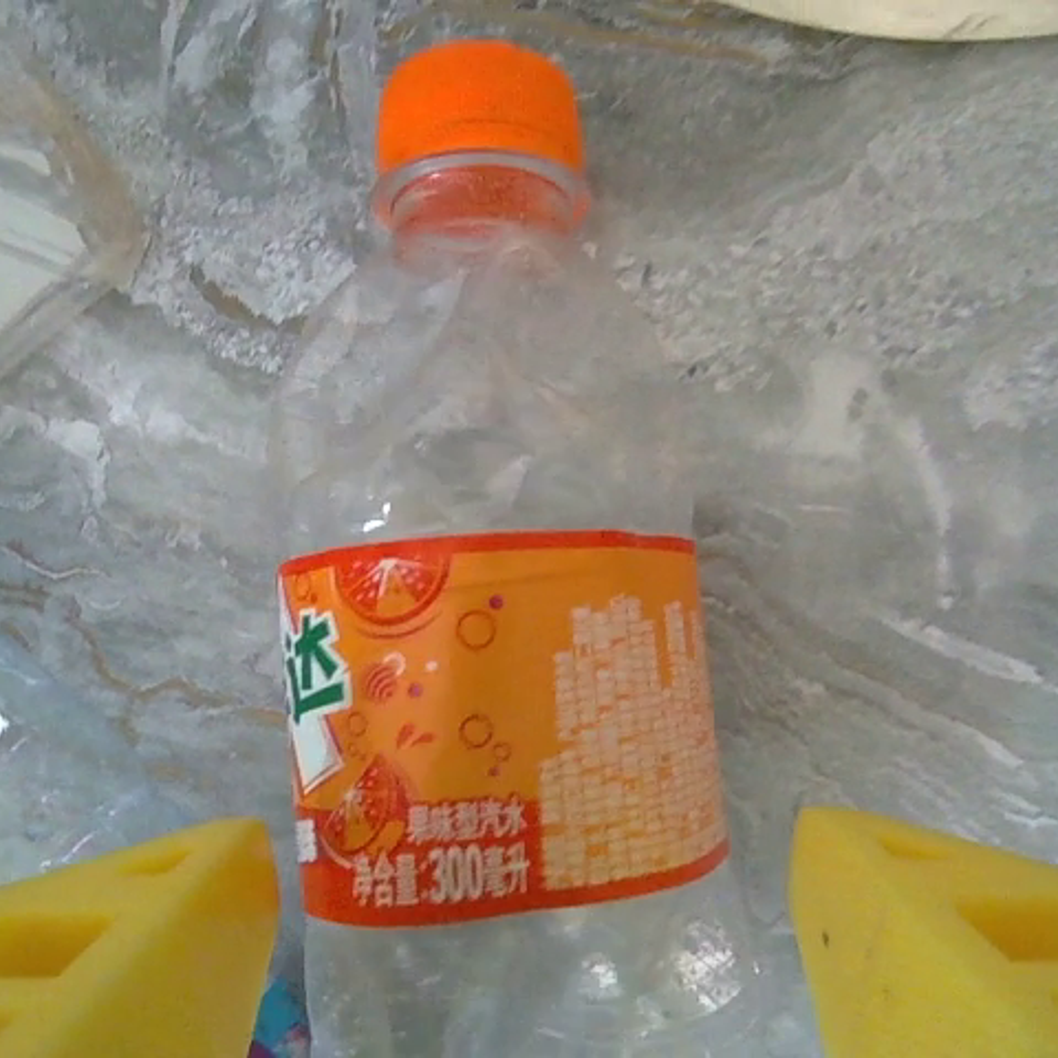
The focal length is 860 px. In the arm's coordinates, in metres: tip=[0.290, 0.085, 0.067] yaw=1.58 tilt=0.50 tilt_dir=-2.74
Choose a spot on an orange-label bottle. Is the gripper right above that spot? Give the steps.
Orange-label bottle: pixel (501, 728)
Where the gripper would land: (532, 855)
Gap right in the image ≈ -0.002 m
Gap up in the image ≈ 0.015 m
Image right, in the arm's axes = (cos(yaw), sin(yaw)) = (cos(1.58), sin(1.58)) = (-0.009, 1.000)
Image up, in the arm's axes = (-sin(yaw), cos(yaw)) = (-1.000, -0.009)
Move = gap right × image right + gap up × image up = -0.002 × (-0.009, 1.000) + 0.015 × (-1.000, -0.009) = (-0.015, -0.002) m
Target = tip + move = (0.290, 0.085) + (-0.015, -0.002) = (0.275, 0.083) m
Length of the move = √((-0.015)² + (-0.002)²) = 0.015 m
Lined up (within 0.02 m)? 0.015 < 0.02, so yes
